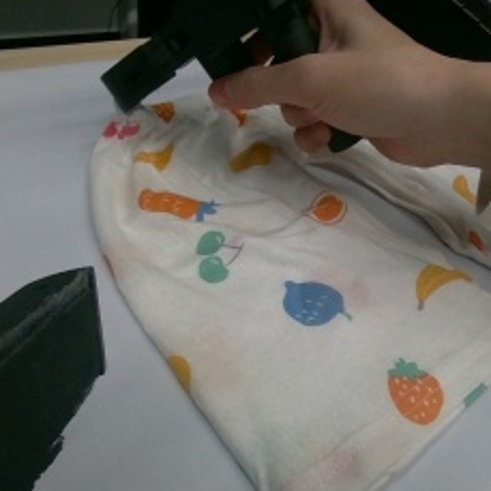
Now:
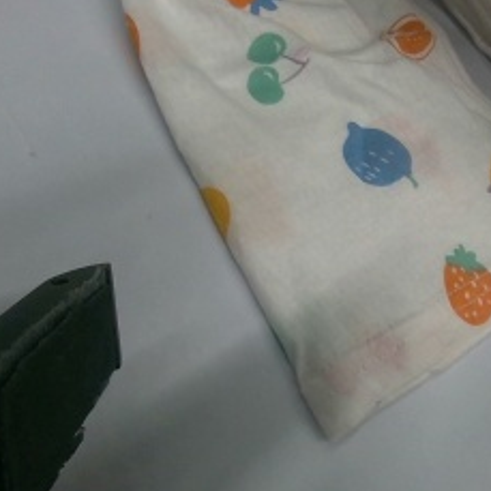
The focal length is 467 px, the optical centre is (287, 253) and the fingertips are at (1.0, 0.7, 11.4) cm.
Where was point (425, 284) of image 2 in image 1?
[372, 397]
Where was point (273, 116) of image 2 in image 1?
[221, 291]
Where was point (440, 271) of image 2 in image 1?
[384, 383]
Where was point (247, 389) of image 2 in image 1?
out of view
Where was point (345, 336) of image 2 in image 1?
[302, 455]
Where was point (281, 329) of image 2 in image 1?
[244, 458]
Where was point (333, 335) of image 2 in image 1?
[289, 455]
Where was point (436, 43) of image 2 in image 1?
[348, 208]
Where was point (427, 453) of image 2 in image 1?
out of view
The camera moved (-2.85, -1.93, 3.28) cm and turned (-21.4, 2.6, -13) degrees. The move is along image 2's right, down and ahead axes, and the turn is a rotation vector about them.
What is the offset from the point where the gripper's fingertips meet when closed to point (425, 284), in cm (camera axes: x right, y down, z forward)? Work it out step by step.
Match in image 1: (372, 397)
Lens distortion: small
Without the rotation = (372, 397) rotated by (21.4, -2.6, 13) degrees = (333, 231)
Shift in x = 333 - 425 = -92 px
Pixels from centre = 333 - 287 = 46 px
Depth = (focal length × move right - pixels from centre × move ahead) / shift = (467 × (-2.85) - 46 × 3.28) / (-92) = (-1330.95 - 150.88) / (-92) = -1481.83 / (-92) = 16.1 cm
Right of the camera = (x - centre x) × depth / focal length = (425 - 287) × 16.1 / 467 = 4.8 cm
Down from the camera = (y - centre y) × depth / focal length = (284 - 253) × 16.1 / 467 = 1.1 cm
From the fingertips = (right, down, depth) - fingertips = (4.8, 1.1, 16.1) - (1.0, 0.7, 11.4) = (3.8, 0.4, 4.7) cm
Would the fingertips close on that exact spot? no
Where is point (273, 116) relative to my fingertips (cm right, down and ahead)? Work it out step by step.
Match in image 1: (221, 291)
Lens distortion: small
Without the rotation = (221, 291) rotated by (21.4, -2.6, 13) degrees = (209, 94)
Shift in x = 209 - 273 = -64 px
Pixels from centre = 209 - 287 = -78 px
Depth = (focal length × move right - pixels from centre × move ahead) / shift = (467 × (-2.85) - (-78) × 3.28) / (-64) = (-1330.95 - (-255.84)) / (-64) = -1075.11 / (-64) = 16.8 cm
Right of the camera = (x - centre x) × depth / focal length = (273 - 287) × 16.8 / 467 = -0.5 cm
Down from the camera = (y - centre y) × depth / focal length = (116 - 253) × 16.8 / 467 = -4.9 cm
From the fingertips = (right, down, depth) - fingertips = (-0.5, -4.9, 16.8) - (1.0, 0.7, 11.4) = (-1.5, -5.6, 5.4) cm
Would the fingertips close on that exact spot? no
